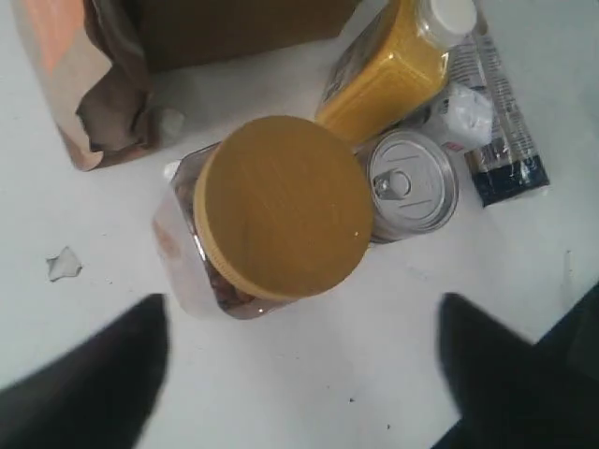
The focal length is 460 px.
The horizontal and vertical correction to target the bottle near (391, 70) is 6.5 cm right and 4.5 cm up.
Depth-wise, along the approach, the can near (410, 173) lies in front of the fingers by 20.5 cm.
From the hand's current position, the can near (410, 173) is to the right.
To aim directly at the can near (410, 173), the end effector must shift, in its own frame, down.
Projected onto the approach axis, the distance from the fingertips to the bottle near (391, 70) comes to 24.2 cm.
